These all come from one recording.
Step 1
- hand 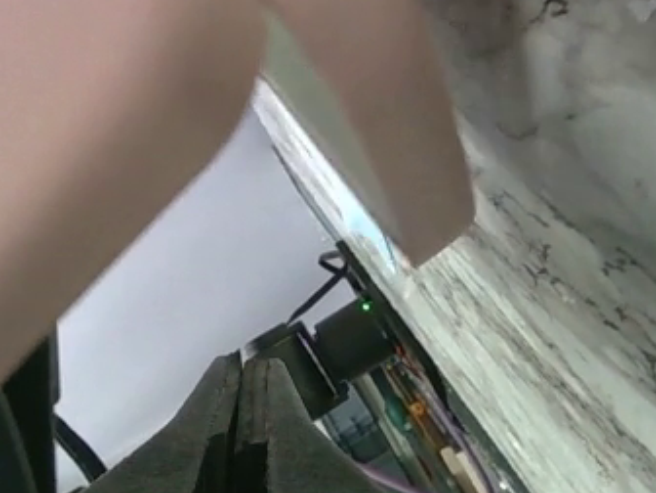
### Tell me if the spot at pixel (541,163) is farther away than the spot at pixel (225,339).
no

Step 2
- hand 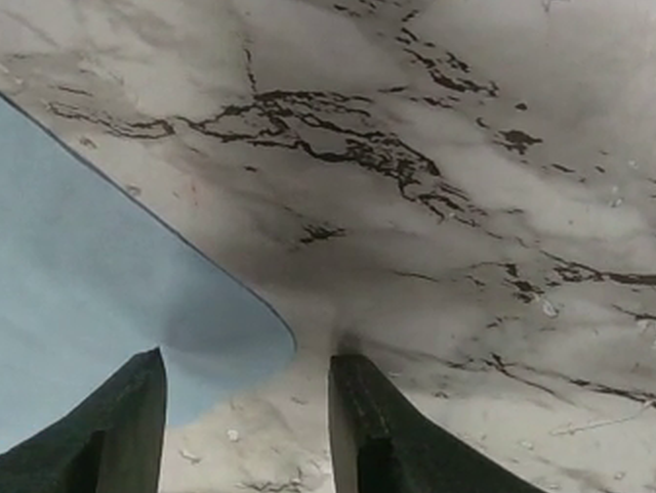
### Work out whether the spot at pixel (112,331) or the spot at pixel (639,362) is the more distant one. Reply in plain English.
The spot at pixel (112,331) is the more distant one.

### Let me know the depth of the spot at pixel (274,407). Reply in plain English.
It's about 16 cm away.

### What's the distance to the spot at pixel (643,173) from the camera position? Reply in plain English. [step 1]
Approximately 9 cm.

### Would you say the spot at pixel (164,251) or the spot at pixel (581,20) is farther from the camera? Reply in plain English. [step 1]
The spot at pixel (164,251) is farther.

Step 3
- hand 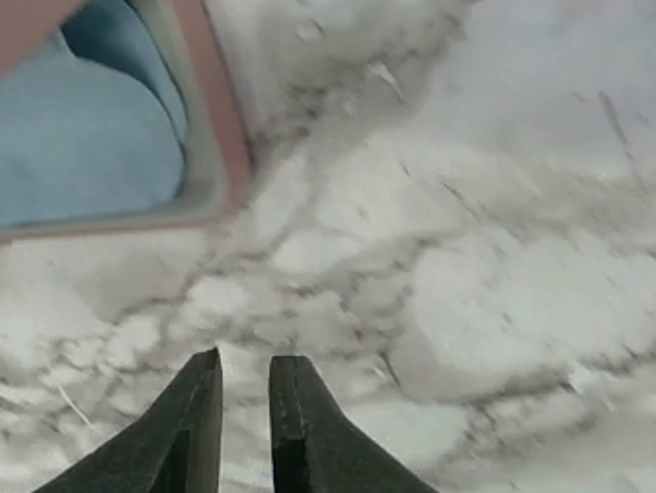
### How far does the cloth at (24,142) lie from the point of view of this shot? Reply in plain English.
About 23 cm from the camera.

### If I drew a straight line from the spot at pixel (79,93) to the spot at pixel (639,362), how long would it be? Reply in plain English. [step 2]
~10 cm

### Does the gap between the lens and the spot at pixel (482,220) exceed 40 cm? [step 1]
no

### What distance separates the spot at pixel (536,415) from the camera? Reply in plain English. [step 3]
The spot at pixel (536,415) sits about 21 cm away.

